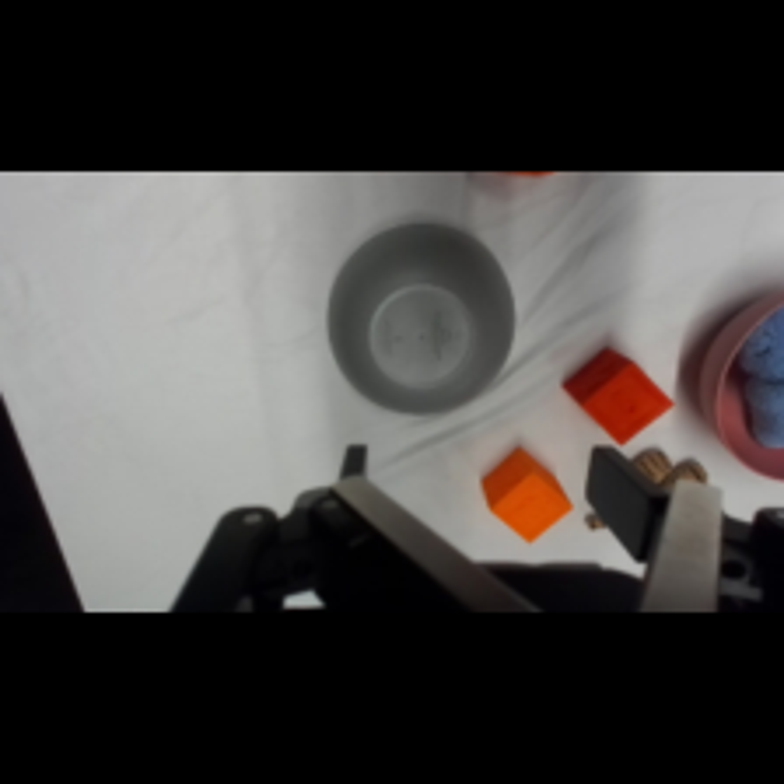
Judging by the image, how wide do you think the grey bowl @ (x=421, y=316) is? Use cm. 15.5 centimetres
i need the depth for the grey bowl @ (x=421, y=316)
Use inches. 13.3 inches
